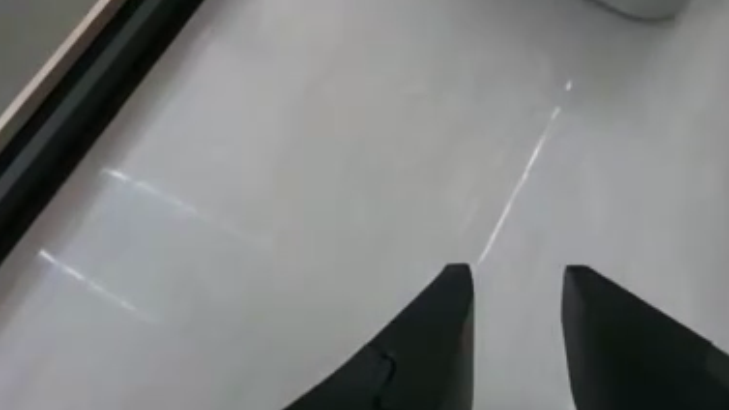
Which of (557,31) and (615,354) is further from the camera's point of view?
(557,31)

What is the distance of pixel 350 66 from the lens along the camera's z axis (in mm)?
264

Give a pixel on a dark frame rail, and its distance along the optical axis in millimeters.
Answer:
(74,60), 266 millimeters

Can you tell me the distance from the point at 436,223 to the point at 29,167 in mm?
152

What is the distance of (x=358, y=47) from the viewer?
0.266 metres

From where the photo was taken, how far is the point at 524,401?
20.8cm

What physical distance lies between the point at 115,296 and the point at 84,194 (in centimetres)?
4.4

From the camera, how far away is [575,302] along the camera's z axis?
0.292 feet

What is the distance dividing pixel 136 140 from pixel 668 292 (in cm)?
21.3

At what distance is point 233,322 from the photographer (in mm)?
233

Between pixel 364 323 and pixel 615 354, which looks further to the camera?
pixel 364 323

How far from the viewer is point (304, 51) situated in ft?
0.884

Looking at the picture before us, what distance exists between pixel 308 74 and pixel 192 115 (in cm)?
4.9

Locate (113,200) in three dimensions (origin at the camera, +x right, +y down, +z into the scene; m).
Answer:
(-0.094, -0.002, 0.256)

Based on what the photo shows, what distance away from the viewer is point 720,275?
0.212m

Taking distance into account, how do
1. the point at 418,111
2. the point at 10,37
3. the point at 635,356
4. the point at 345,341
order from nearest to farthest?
the point at 635,356 → the point at 345,341 → the point at 418,111 → the point at 10,37

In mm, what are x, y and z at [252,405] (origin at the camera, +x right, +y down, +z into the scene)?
(-36, 67, 222)

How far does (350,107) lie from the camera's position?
25.7 cm
